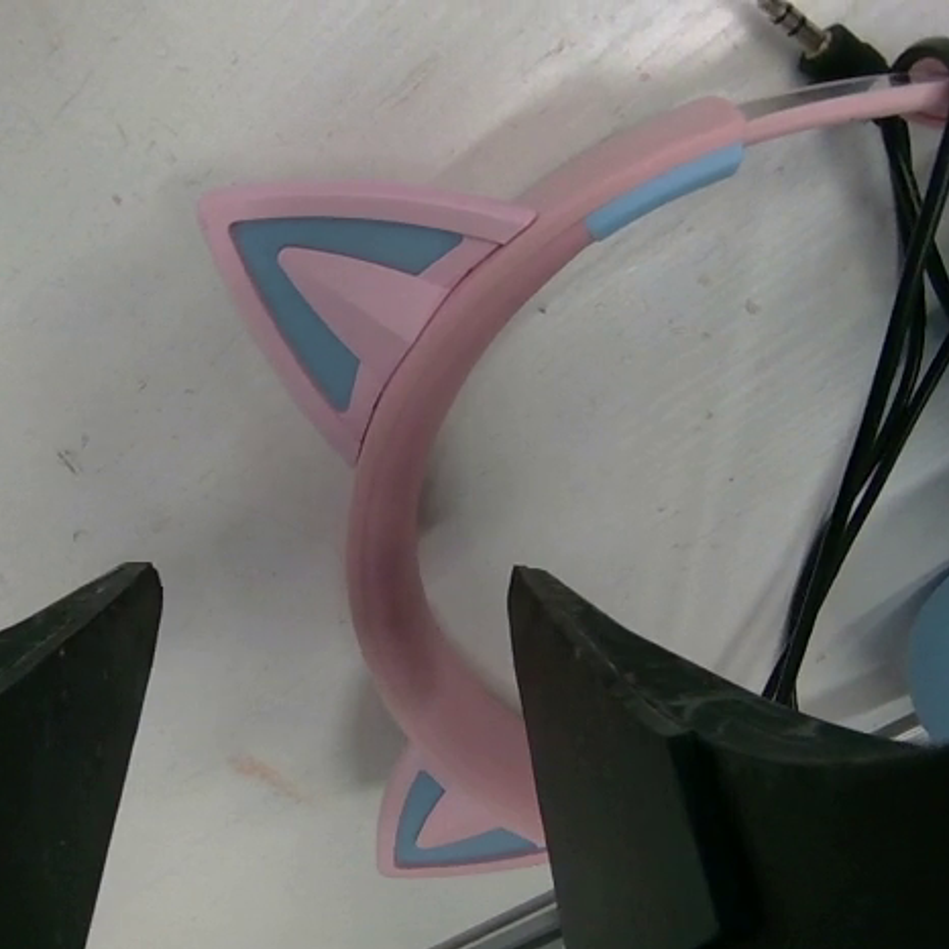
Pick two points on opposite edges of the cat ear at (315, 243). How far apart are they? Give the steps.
Actual size ≈ 3.6 cm
Opposite edges: (239, 187), (424, 324)
Size in pixels = √((424 − 239)² + (324 − 187)²) = 230 px
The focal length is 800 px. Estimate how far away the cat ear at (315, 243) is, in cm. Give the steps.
Depth = focal length × actual size / size in pixels = 800 × 3.6 / 230 = 12.5 cm
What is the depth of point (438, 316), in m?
0.130
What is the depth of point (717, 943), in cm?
6.9
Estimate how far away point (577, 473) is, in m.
0.178
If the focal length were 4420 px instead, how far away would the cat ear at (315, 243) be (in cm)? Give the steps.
Depth = focal length × actual size / size in pixels = 4420 × 3.6 / 230 = 69.2 cm
